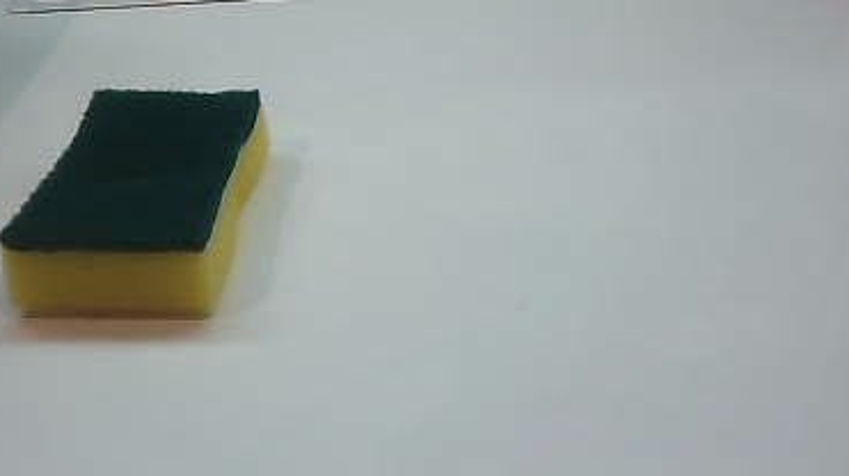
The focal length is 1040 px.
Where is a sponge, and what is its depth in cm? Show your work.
Position in the image: (143, 202)
Edge pixels: (24, 203), (248, 203)
Apparent span = 248 - 24 = 224 px
True span ≈ 7.9 cm
Depth = focal length · true span / apparent span = 1040 · 7.9 / 224 = 36.7 cm
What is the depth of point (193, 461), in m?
0.293
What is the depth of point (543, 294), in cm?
34.3
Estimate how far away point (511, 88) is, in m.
0.463
